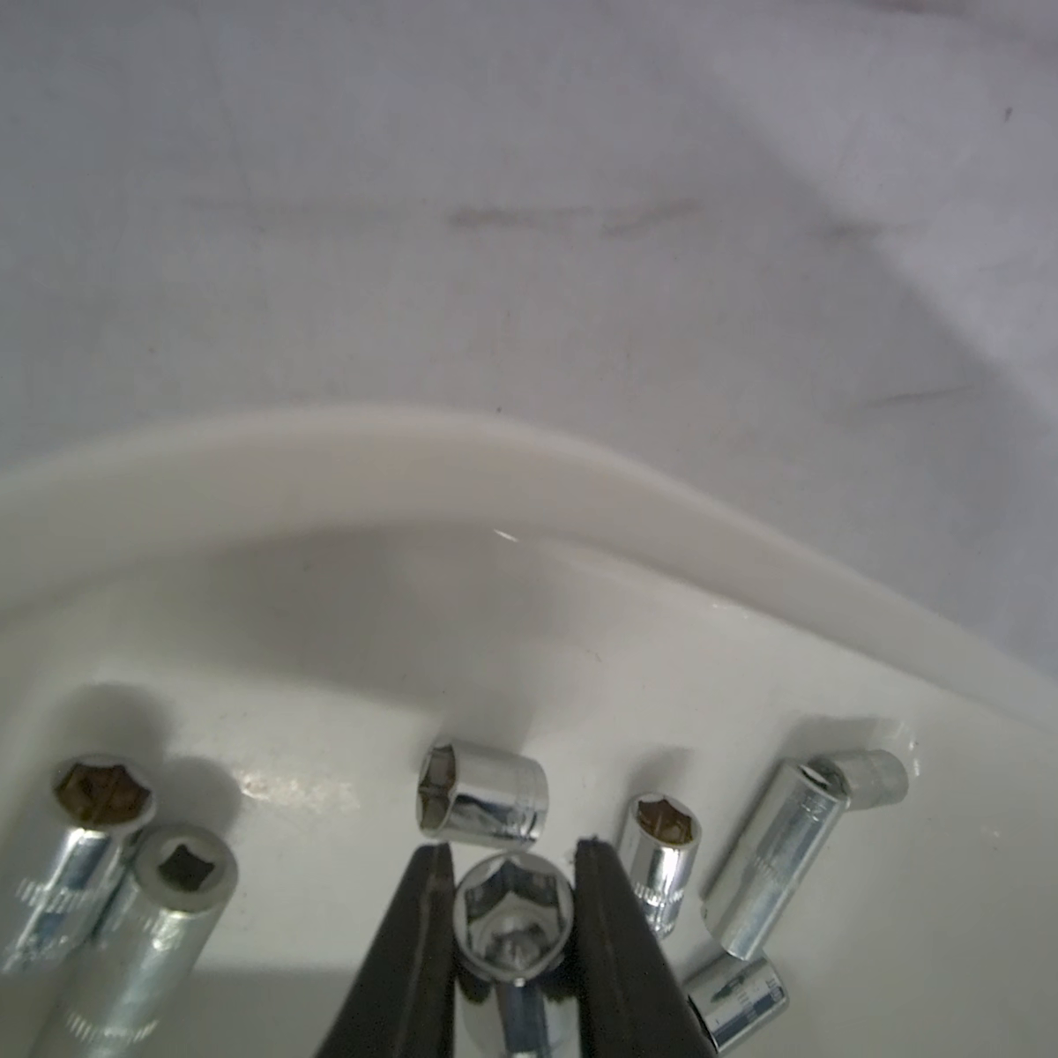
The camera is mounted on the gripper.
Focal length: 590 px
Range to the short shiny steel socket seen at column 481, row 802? About 0.111m
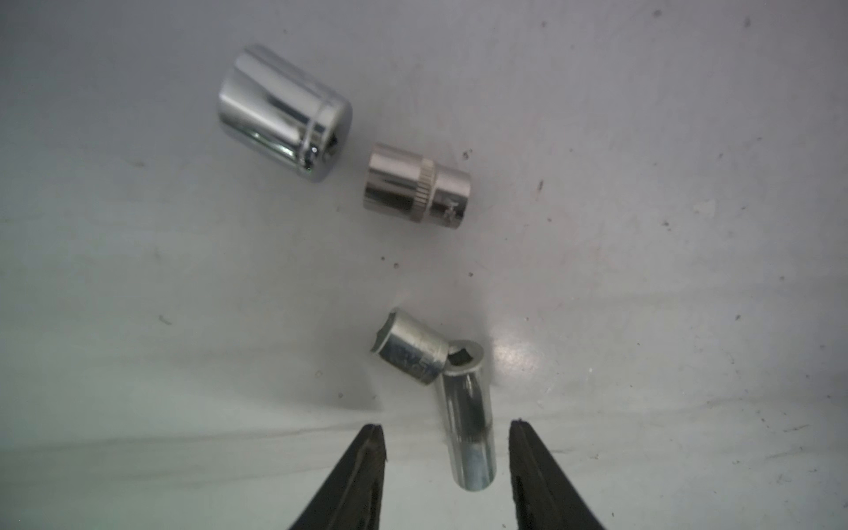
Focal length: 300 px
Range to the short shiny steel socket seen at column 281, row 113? About 0.064m
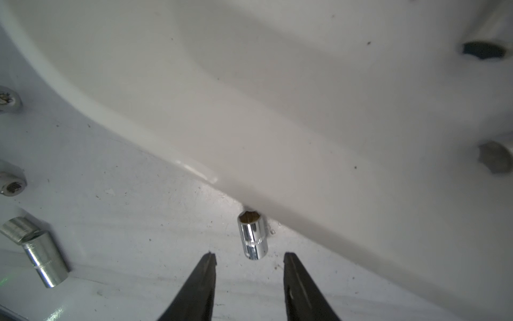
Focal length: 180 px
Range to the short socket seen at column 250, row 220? About 0.118m
